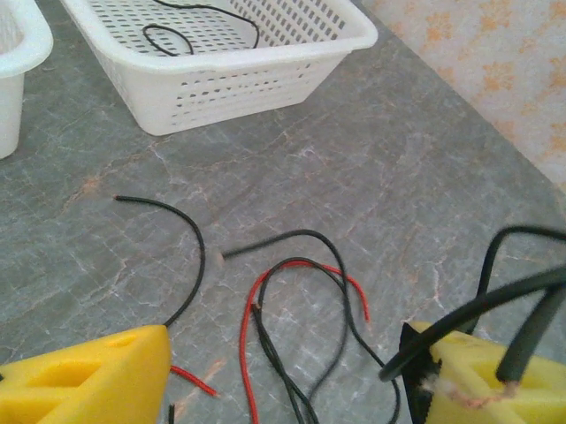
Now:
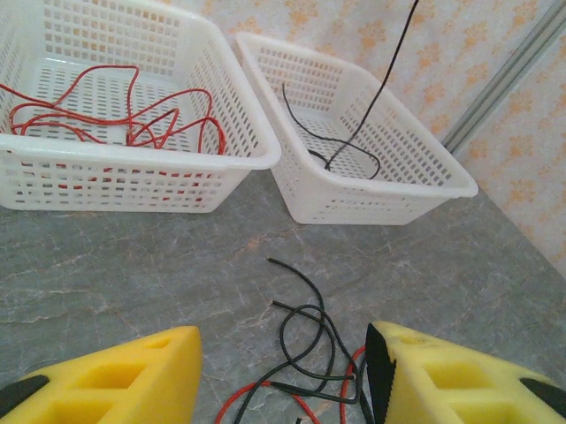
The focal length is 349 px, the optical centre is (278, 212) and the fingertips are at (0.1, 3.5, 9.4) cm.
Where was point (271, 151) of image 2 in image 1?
[30, 38]
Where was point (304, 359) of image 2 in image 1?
[183, 317]
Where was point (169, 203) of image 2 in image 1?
out of view
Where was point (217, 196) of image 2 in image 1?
[3, 130]
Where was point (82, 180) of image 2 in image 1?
out of view
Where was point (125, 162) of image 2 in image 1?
out of view
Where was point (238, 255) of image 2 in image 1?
[69, 206]
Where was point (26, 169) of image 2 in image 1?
out of view
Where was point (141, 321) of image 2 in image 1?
out of view
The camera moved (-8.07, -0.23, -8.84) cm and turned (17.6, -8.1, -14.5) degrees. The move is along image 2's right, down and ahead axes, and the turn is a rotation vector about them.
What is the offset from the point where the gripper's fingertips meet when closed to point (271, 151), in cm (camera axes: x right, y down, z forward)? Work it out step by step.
Same point in image 1: (30, 38)
Lens distortion: small
Corrected for the turn = (30, 38) rotated by (-17.6, 8.1, 14.5) degrees = (148, 124)
Shift in x = 148 - 271 = -123 px
Pixels from centre = 148 - 278 = -130 px
Depth = (focal length * move right - pixels from centre * move ahead) / shift = (349 * (-8.07) - (-130) * (-8.84)) / (-123) = (-2816.43 - 1149.2) / (-123) = -3965.63 / (-123) = 32.2 cm
Right of the camera = (x - centre x) * depth / focal length = (271 - 278) * 32.2 / 349 = -0.6 cm
Down from the camera = (y - centre y) * depth / focal length = (151 - 212) * 32.2 / 349 = -5.6 cm
Offset = (right, down, depth) - fingertips = (-0.6, -5.6, 32.2) - (0.1, 3.5, 9.4) = (-0.7, -9.1, 22.8) cm
Would the fingertips close on that exact spot? no
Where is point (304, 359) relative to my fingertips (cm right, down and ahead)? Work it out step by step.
Same point in image 1: (183, 317)
Lens distortion: small
Corrected for the turn = (183, 317) rotated by (-17.6, 8.1, 14.5) degrees = (185, 417)
Shift in x = 185 - 304 = -119 px
Pixels from centre = 185 - 278 = -93 px
Depth = (focal length * move right - pixels from centre * move ahead) / shift = (349 * (-8.07) - (-93) * (-8.84)) / (-119) = (-2816.43 - 822.12) / (-119) = -3638.55 / (-119) = 30.6 cm
Right of the camera = (x - centre x) * depth / focal length = (304 - 278) * 30.6 / 349 = 2.3 cm
Down from the camera = (y - centre y) * depth / focal length = (359 - 212) * 30.6 / 349 = 12.9 cm
Offset = (right, down, depth) - fingertips = (2.3, 12.9, 30.6) - (0.1, 3.5, 9.4) = (2.2, 9.4, 21.2) cm
Would the fingertips close on that exact spot? no
